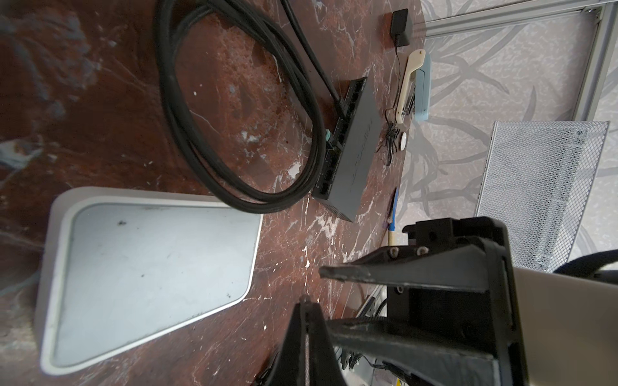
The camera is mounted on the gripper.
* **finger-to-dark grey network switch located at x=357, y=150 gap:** 23.0 cm
